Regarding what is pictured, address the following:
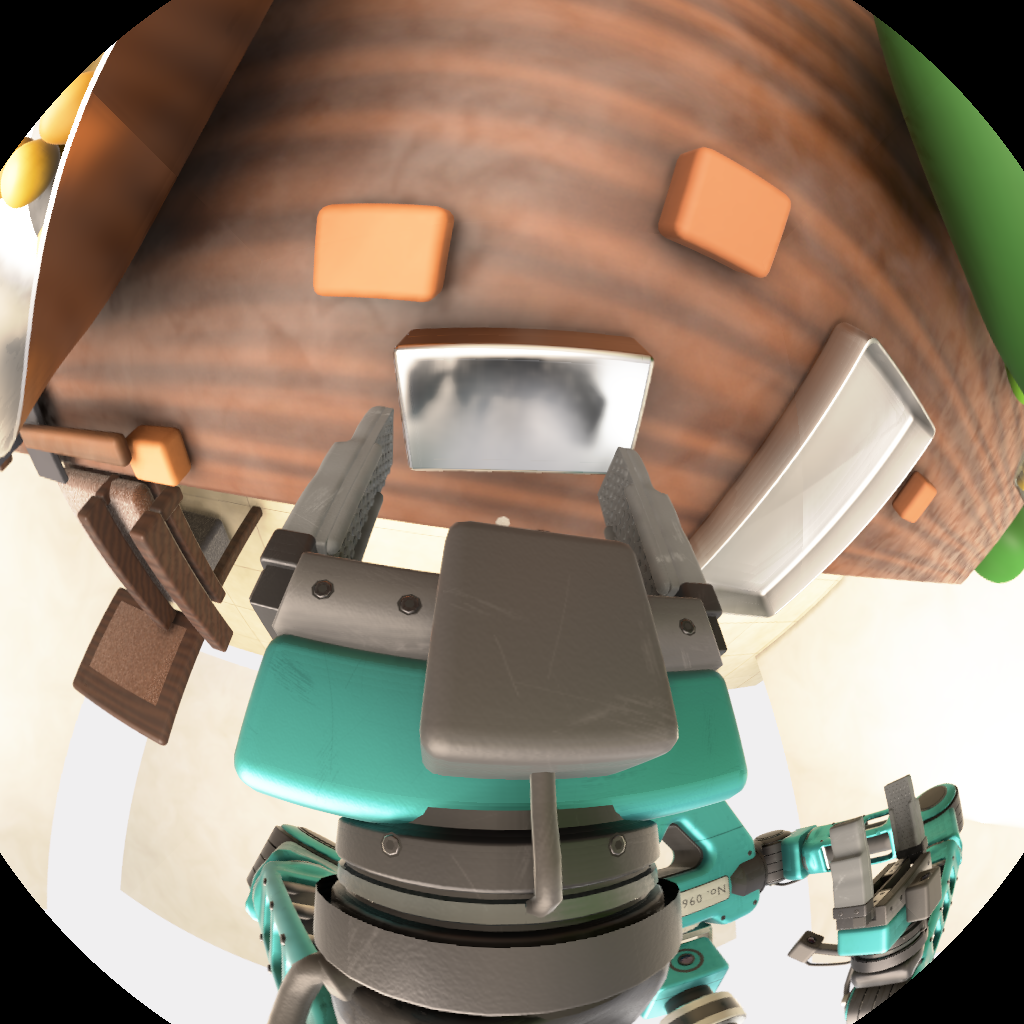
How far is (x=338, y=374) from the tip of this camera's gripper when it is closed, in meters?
0.114

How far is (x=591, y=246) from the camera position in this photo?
14.4 centimetres

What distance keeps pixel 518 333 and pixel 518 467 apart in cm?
6.8

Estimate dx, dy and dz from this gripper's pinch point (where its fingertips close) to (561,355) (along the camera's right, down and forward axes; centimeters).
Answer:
(2.5, -4.3, -0.6)

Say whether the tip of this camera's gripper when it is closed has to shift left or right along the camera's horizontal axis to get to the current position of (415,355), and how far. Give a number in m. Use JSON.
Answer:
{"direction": "left", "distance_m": 0.039}

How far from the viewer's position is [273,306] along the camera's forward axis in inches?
6.06

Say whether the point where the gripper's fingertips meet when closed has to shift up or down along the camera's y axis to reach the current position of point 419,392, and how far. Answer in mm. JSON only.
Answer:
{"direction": "up", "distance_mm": 30}

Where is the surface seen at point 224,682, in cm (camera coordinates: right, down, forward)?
(-250.7, 148.7, 230.7)

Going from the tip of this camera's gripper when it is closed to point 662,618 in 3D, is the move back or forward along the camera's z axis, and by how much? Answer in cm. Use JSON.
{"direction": "back", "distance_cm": 8.0}

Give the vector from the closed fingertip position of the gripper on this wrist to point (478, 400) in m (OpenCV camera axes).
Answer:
(-0.012, -0.026, 0.009)

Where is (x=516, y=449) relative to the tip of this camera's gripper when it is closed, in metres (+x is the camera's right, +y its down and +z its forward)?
(0.006, -0.006, 0.027)

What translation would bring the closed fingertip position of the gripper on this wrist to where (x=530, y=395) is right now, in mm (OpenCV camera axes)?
(12, -28, 7)

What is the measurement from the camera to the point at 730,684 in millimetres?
2708

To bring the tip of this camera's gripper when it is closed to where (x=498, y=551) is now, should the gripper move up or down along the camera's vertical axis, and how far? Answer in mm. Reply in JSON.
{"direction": "down", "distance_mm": 31}

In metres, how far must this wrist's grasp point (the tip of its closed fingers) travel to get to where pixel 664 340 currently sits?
0.112

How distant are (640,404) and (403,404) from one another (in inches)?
4.45

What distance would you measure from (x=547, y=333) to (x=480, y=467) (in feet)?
0.250

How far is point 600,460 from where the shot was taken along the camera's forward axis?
0.188 meters

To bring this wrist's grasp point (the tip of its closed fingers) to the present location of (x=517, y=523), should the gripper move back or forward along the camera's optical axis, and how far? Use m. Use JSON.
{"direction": "forward", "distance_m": 0.111}

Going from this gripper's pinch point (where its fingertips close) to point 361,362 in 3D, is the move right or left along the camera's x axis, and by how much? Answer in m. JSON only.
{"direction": "left", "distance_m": 0.080}
